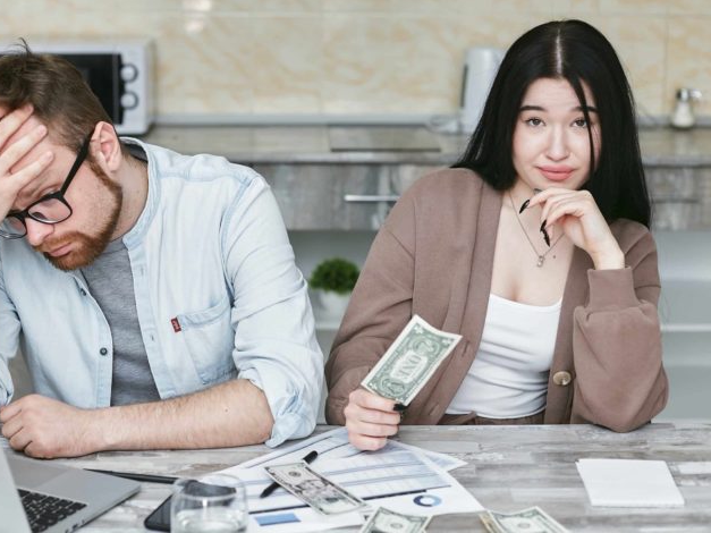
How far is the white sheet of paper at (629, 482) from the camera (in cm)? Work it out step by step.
Edge pixels: (582, 482), (676, 484)
Actual span across the view ≈ 12.7 cm
Apparent span = √((676 - 582)² + (484 - 482)²) = 94 px
Focal length ≈ 1190 px
Distance from the camera = focal length · actual span / apparent span = 1190 · 12.7 / 94 = 160.8 cm
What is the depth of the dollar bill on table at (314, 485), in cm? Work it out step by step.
Edge pixels: (266, 469), (364, 506)
Actual span across the view ≈ 13.8 cm
Apparent span = √((364 - 266)² + (506 - 469)²) = 105 px
Distance from the camera = focal length · actual span / apparent span = 1190 · 13.8 / 105 = 156.4 cm
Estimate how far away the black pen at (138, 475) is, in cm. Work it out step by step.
Edge pixels: (88, 470), (179, 478)
Actual span across the view ≈ 12.2 cm
Apparent span = √((179 - 88)² + (478 - 470)²) = 91 px
Distance from the camera = focal length · actual span / apparent span = 1190 · 12.2 / 91 = 159.5 cm
